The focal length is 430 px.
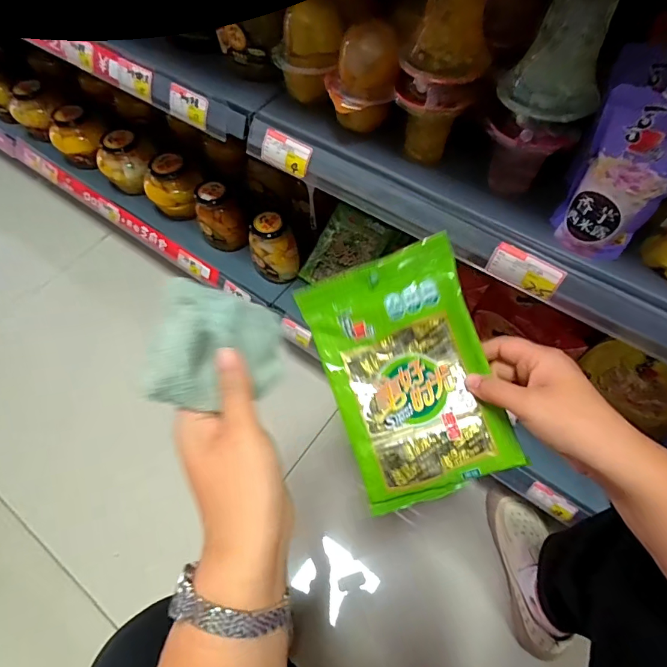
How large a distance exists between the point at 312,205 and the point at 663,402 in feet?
2.272

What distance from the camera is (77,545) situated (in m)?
0.795

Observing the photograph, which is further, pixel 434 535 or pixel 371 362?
pixel 434 535

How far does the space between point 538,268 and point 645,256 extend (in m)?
0.104

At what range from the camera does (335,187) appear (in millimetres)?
530

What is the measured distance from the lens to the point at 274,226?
0.798 m

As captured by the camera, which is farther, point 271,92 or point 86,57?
point 86,57

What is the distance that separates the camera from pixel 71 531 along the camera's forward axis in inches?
31.70

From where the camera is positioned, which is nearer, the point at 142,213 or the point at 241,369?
the point at 241,369

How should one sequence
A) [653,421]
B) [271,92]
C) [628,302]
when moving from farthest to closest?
1. [653,421]
2. [271,92]
3. [628,302]

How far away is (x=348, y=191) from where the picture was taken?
0.525 meters

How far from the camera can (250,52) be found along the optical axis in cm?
55.3

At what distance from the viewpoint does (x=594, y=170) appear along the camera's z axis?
37.8cm

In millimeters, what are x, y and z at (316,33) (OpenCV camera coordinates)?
(-19, -333, 481)

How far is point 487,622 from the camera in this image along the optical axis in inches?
28.85

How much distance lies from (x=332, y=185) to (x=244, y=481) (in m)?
0.392

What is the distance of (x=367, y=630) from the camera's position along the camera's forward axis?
74.1cm

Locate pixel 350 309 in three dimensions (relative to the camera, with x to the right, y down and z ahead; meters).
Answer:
(0.015, -0.021, 0.387)

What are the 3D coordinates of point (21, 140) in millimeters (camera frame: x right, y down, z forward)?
(-793, -490, 1103)

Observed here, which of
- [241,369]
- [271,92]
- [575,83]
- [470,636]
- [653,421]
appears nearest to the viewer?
[241,369]

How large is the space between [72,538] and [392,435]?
0.738 m

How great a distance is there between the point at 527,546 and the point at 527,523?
0.043 meters

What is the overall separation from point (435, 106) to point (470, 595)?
30.13 inches
